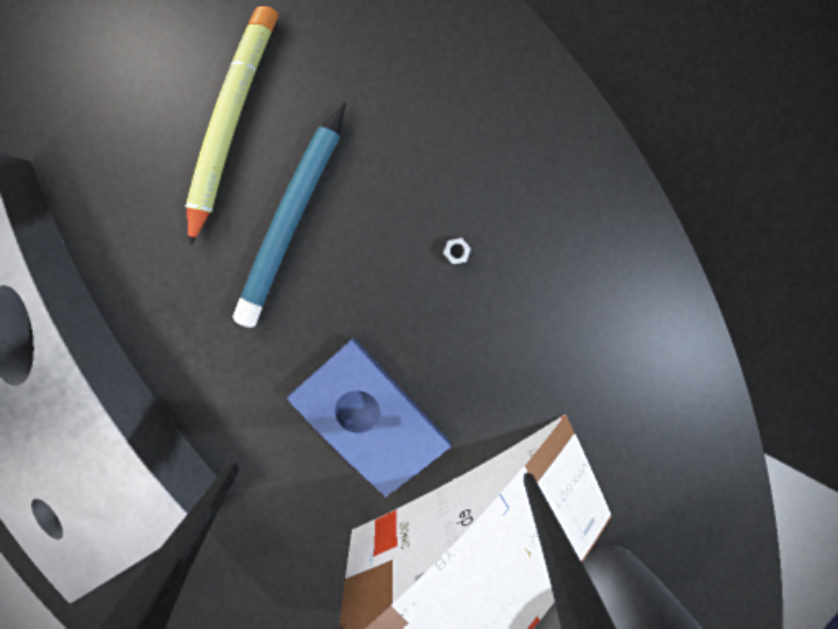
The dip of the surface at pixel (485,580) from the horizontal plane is 33°.
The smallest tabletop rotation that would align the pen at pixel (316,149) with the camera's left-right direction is 65°.
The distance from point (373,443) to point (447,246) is 3.4 inches.
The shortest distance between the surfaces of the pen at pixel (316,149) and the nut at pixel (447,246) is 2.3 inches.
